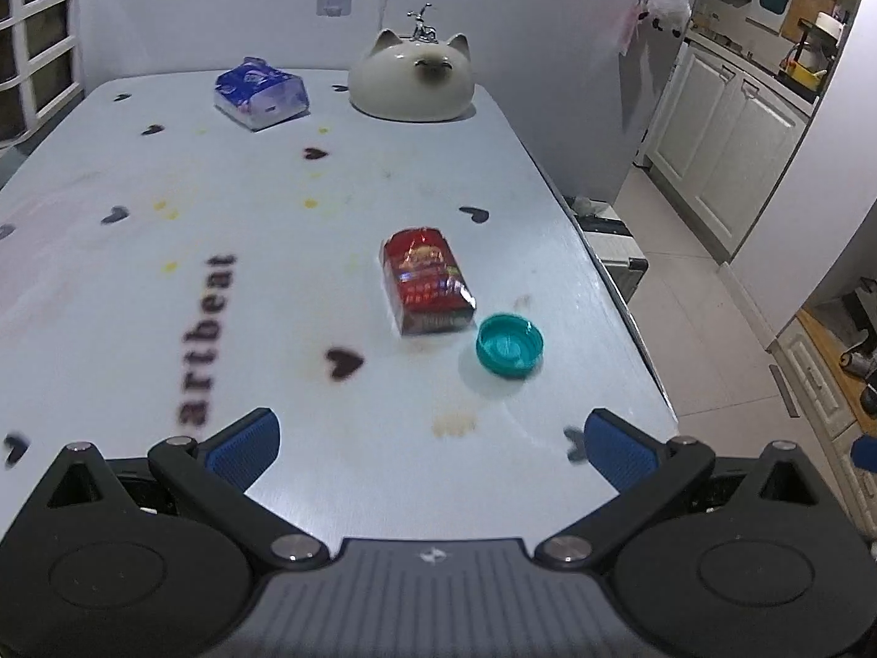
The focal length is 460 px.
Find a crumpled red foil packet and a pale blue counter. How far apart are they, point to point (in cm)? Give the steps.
Crumpled red foil packet: at (428, 281), depth ≈ 34.5 cm
Pale blue counter: at (124, 287), depth ≈ 31.9 cm
Offset in the image plane ≈ 25.0 cm
Depth offset = 34.5 - 31.9 = 2.6 cm
Total distance = √(offset in the image plane² + depth offset²) = √(25.0² + 2.6²) = 25.1 cm
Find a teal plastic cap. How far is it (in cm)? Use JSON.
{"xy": [510, 346], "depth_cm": 33.9}
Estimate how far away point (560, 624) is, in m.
0.045
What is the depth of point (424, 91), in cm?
55.7
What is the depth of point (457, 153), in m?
0.549
